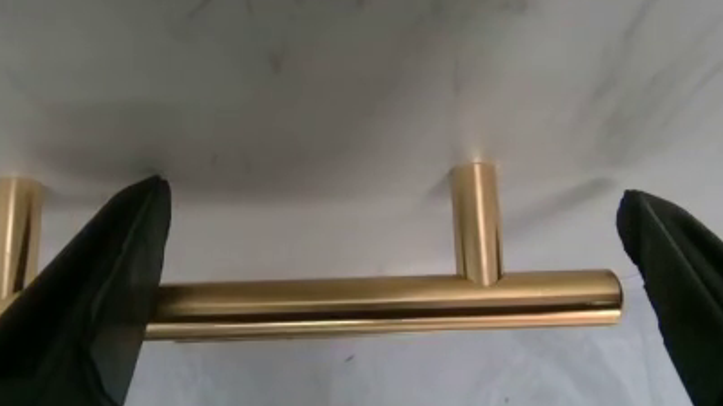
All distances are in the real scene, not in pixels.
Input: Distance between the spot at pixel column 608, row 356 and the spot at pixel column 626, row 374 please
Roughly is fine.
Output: Approximately 2 cm.
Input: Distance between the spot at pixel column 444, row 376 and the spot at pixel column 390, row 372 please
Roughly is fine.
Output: Approximately 4 cm.
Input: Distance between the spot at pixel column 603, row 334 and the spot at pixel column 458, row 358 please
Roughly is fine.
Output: Approximately 12 cm.
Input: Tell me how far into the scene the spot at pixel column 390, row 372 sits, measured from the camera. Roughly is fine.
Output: Approximately 48 cm.
